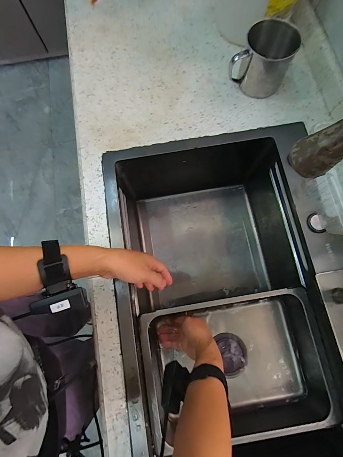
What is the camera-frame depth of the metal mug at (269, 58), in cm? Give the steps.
Opposite edges: (283, 20), (244, 94)
Real size parallel to the image plane ≈ 18.0 cm
Size in pixels = √((283 − 244)² + (94 − 20)²) = 84 px
Focal length ≈ 240 px
Depth = focal length × real size ÷ size in pixels = 240 × 18.0 ÷ 84 = 51.4 cm
